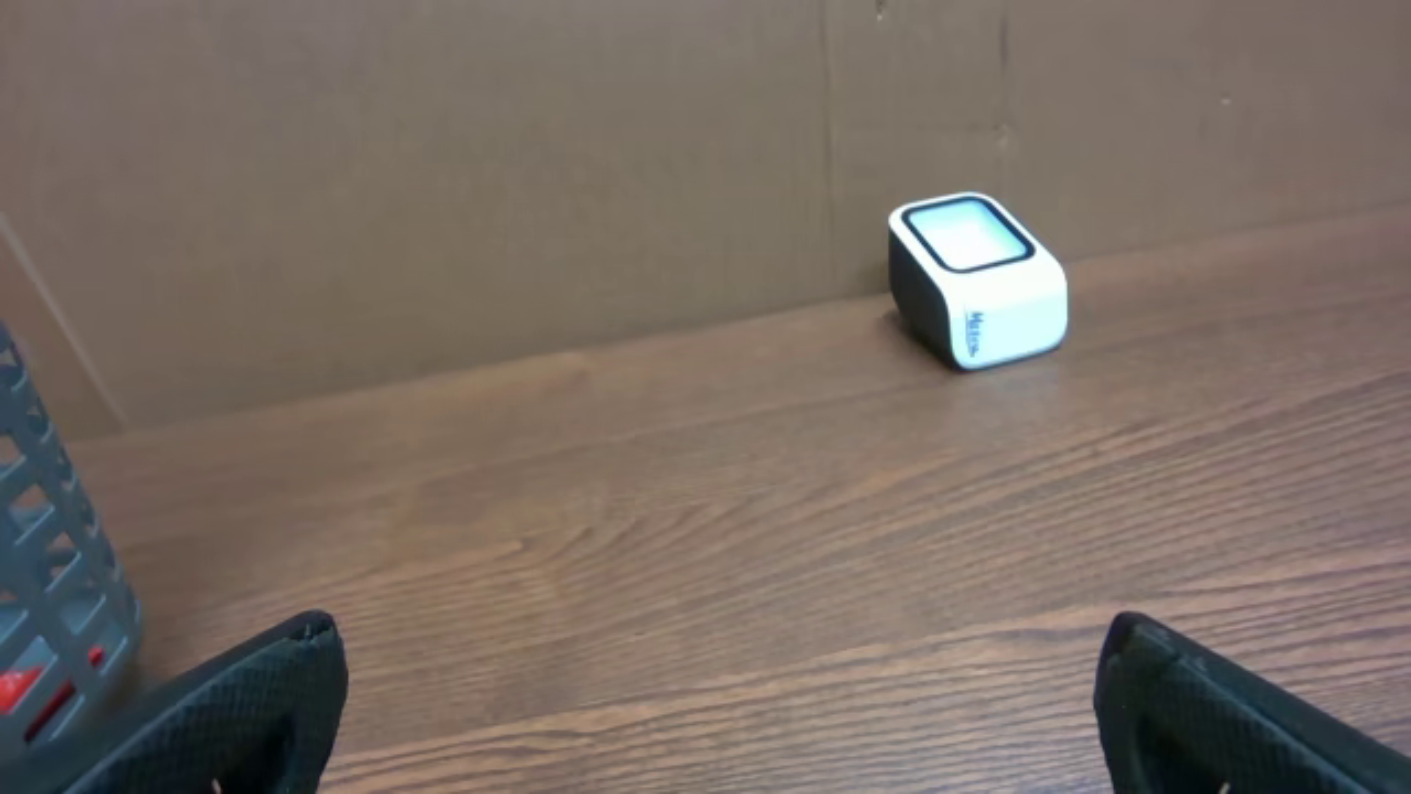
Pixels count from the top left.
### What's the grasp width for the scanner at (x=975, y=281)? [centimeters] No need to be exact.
Somewhere near 12 centimeters.

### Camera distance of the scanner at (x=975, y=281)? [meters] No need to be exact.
The camera is 0.48 meters from the scanner at (x=975, y=281).

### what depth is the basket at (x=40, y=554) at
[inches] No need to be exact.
Maybe 9 inches.

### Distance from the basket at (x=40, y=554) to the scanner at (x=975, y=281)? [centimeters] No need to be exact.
48 centimeters

